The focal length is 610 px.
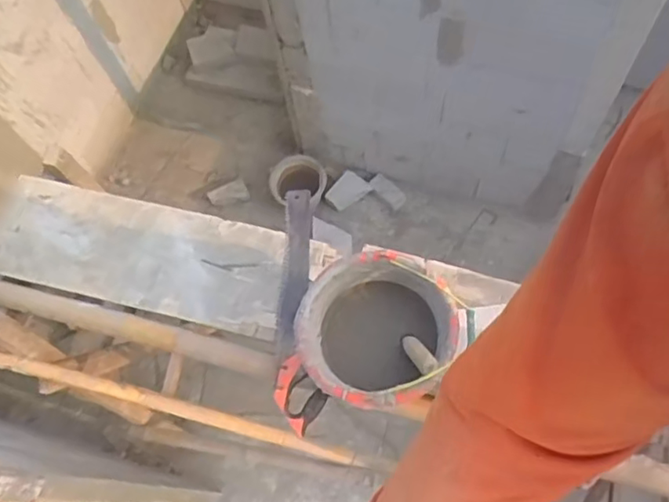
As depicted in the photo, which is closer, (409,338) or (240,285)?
(409,338)

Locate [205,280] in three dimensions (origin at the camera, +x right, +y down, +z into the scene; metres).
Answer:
(-0.282, 0.064, 1.364)

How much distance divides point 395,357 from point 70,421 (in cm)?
204.7

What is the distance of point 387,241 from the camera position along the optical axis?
293.5cm

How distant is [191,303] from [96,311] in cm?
20.1

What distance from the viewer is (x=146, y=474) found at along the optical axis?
2.38 metres

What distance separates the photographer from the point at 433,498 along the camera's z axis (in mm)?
386

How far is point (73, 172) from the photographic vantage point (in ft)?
5.19

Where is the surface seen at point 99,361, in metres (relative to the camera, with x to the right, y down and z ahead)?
(-0.649, 0.307, 1.744)

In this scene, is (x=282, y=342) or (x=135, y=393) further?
(x=135, y=393)

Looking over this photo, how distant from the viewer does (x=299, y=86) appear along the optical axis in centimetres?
266.4

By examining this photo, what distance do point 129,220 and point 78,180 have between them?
0.26 m

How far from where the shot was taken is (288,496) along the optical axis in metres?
2.49

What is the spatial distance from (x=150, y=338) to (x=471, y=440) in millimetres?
1072

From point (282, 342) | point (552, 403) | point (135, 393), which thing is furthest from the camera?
point (135, 393)

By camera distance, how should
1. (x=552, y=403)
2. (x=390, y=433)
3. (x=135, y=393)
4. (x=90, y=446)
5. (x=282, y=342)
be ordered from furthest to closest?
(x=90, y=446)
(x=390, y=433)
(x=135, y=393)
(x=282, y=342)
(x=552, y=403)

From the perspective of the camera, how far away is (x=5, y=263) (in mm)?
1427

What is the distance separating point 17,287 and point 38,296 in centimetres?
5.8

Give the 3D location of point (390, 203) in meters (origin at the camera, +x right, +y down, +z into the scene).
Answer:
(0.266, -0.226, 2.906)

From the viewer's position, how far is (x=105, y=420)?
2634 mm

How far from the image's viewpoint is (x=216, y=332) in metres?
1.30

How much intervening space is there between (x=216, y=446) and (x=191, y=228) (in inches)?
36.69

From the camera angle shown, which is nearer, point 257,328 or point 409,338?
point 409,338
